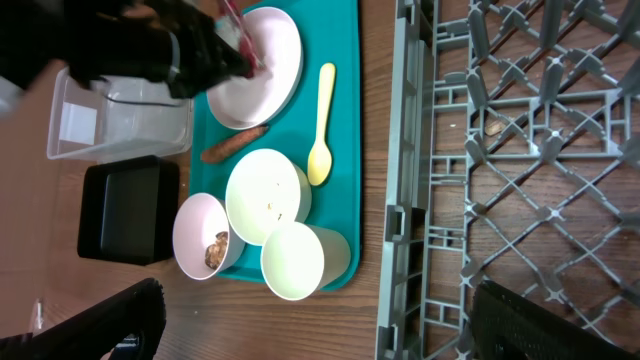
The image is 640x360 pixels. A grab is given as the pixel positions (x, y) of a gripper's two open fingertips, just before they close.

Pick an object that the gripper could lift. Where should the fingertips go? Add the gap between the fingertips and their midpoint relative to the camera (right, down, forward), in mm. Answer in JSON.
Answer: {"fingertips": [[309, 301], [325, 218]], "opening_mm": 89, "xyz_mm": [0, 86, 342]}

